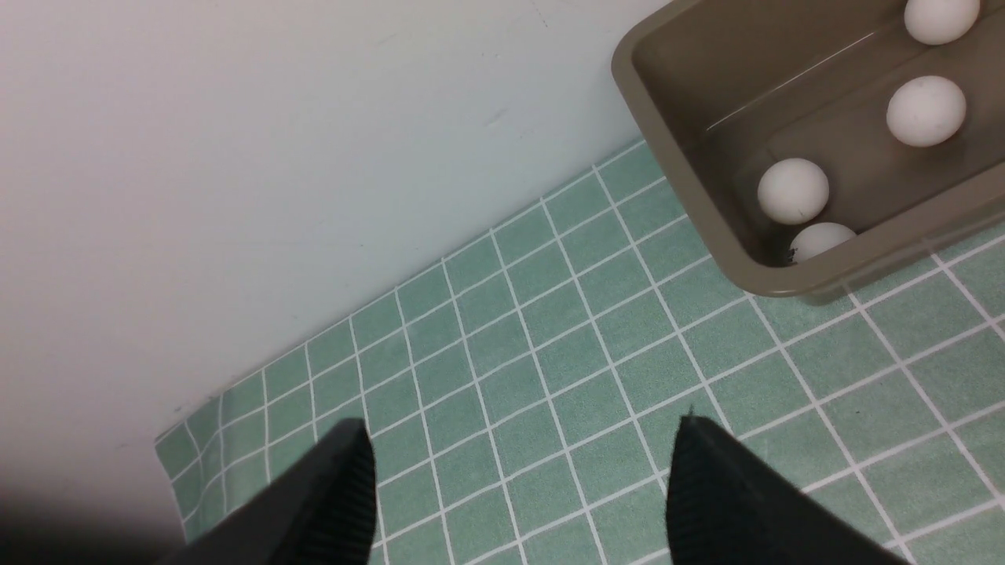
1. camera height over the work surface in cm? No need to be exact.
~40 centimetres.
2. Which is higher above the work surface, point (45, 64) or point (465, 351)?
Point (45, 64).
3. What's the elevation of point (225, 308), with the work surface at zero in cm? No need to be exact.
~8 centimetres.
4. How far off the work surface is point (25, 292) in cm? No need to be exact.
~19 centimetres.
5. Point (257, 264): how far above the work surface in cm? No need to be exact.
~10 centimetres.
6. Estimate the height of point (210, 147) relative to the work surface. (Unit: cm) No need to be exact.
~20 centimetres.
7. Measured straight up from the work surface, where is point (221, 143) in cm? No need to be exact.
~20 centimetres.
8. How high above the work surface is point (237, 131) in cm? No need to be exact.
~20 centimetres.
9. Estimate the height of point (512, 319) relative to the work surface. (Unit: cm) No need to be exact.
~0 centimetres.
